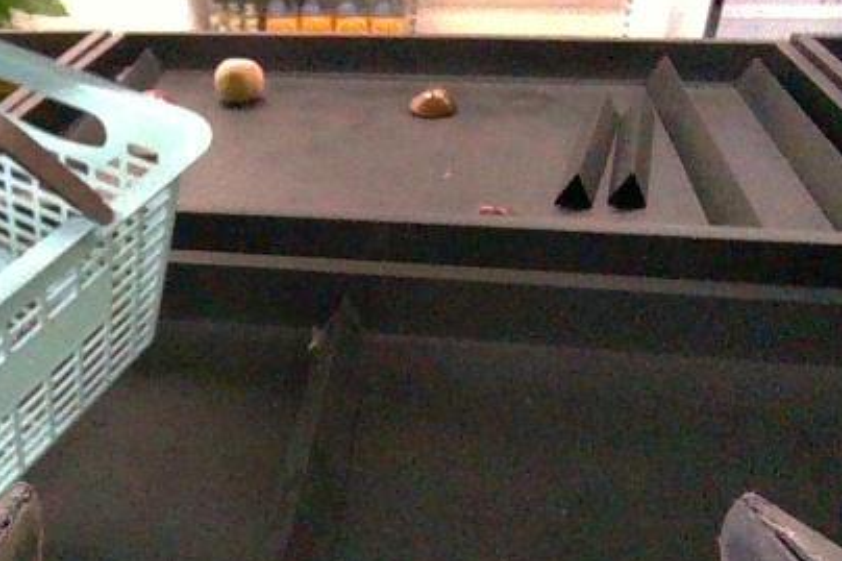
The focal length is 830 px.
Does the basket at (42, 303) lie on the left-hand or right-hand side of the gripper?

Left.

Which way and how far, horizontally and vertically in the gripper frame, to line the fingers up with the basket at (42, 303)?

Left: 147 millimetres / down: 129 millimetres.

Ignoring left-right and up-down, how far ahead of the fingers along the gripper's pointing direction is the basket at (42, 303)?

297 millimetres.

